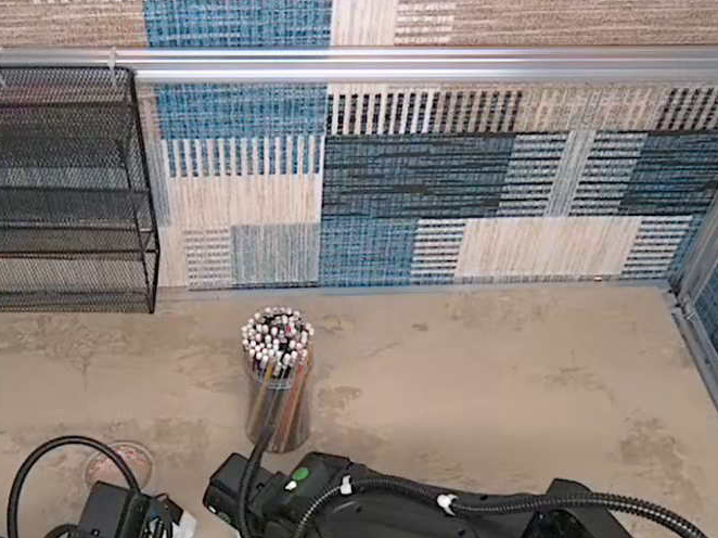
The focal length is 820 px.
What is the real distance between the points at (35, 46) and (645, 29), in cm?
70.8
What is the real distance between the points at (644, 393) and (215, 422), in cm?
58.4
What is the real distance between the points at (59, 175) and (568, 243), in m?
0.73
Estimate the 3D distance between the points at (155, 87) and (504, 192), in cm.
49.5
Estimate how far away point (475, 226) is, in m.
1.19
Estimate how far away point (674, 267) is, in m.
1.25
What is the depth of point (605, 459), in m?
1.05
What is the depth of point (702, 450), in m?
1.05
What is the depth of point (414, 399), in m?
1.11
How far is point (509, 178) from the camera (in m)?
1.13
